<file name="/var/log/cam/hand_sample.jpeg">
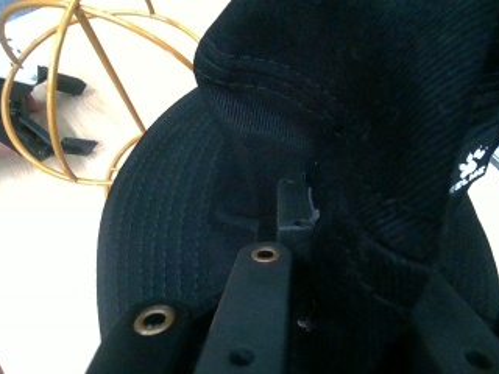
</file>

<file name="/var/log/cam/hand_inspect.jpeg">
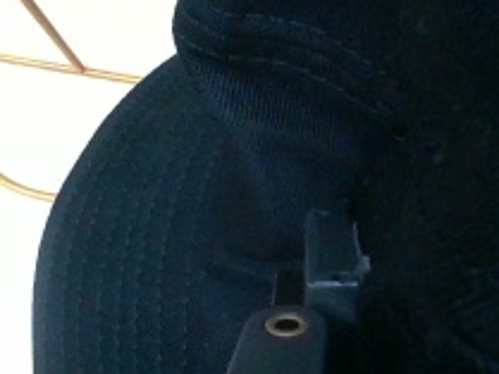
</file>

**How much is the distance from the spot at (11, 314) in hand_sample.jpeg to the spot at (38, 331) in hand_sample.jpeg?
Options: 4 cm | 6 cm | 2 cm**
4 cm

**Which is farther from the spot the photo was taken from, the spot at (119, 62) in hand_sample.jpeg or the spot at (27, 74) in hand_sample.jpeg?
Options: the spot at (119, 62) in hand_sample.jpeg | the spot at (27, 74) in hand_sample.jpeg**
the spot at (119, 62) in hand_sample.jpeg

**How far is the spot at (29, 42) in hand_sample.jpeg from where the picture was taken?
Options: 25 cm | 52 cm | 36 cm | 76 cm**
52 cm

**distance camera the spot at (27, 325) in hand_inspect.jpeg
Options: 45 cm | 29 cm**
29 cm

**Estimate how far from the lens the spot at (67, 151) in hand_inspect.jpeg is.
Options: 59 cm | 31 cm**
31 cm

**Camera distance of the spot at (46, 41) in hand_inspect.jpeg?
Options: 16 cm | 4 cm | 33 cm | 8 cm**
33 cm

